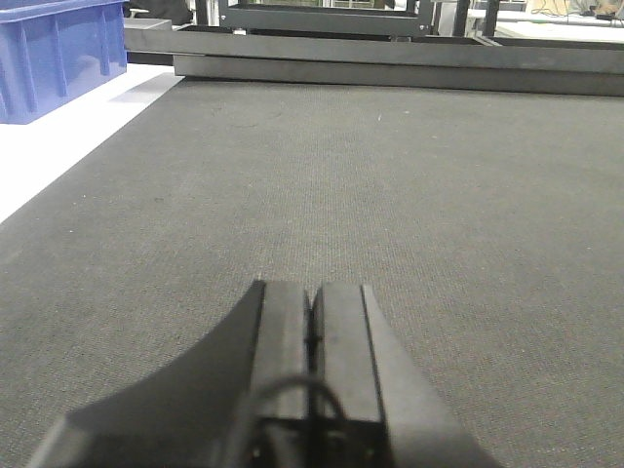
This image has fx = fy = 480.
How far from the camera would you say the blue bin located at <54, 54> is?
796 millimetres
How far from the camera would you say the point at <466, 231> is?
442 millimetres
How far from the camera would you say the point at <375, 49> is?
992 millimetres
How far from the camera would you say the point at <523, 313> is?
335 millimetres
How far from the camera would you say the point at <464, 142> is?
670 millimetres
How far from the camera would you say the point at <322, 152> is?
625 millimetres
